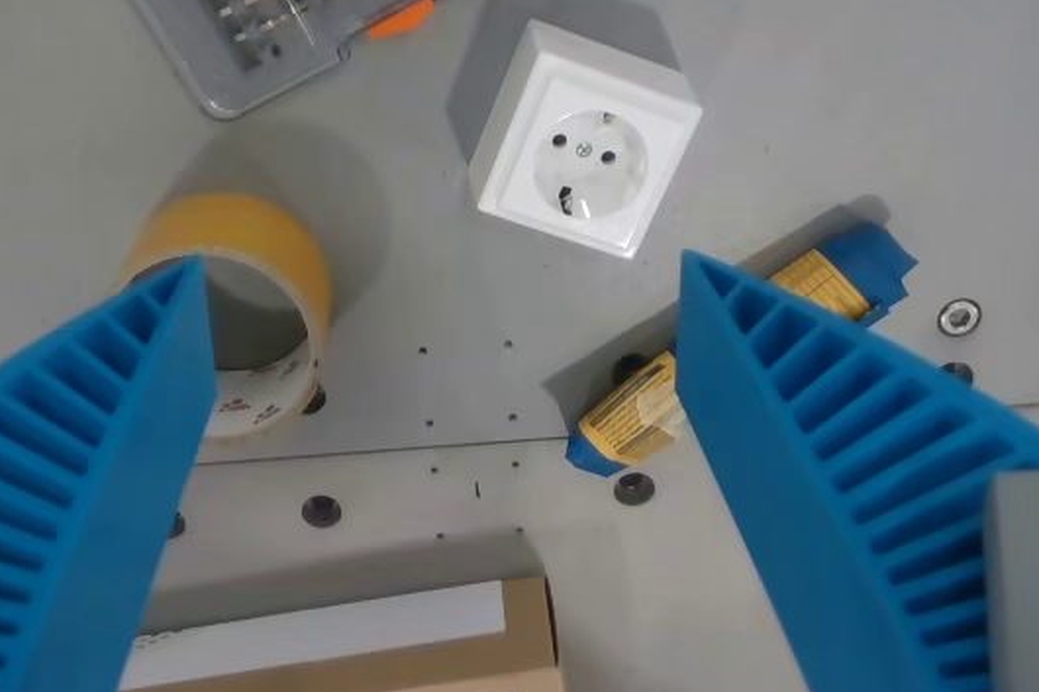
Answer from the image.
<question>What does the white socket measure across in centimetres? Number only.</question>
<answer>6.9</answer>
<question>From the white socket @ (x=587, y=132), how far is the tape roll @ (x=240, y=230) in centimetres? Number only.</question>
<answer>13.2</answer>
